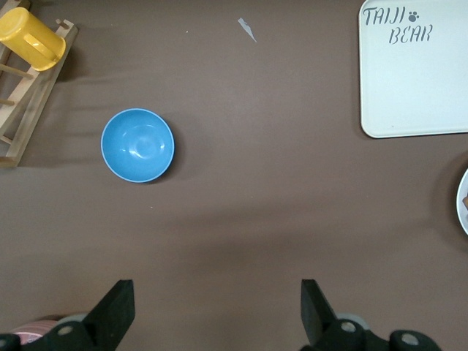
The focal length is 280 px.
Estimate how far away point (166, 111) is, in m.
0.555
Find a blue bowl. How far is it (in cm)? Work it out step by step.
Position in the image: (137, 140)
Endpoints: (137, 108), (137, 182)
Span in the image = 182 - 108 = 74 px
Actual span ≈ 13.5 cm
Depth = focal length × actual span / span in the image = 280 × 13.5 / 74 = 51.1 cm
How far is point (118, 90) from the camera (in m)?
0.552
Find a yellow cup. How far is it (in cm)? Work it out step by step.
Position in the image: (25, 34)
Endpoints: (17, 54), (42, 23)
Span in the image = √((42 - 17)² + (54 - 23)²) = 40 px
Actual span ≈ 6.5 cm
Depth = focal length × actual span / span in the image = 280 × 6.5 / 40 = 45.5 cm
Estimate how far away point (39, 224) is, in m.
0.579
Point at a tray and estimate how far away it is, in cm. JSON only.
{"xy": [413, 40], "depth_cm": 53.9}
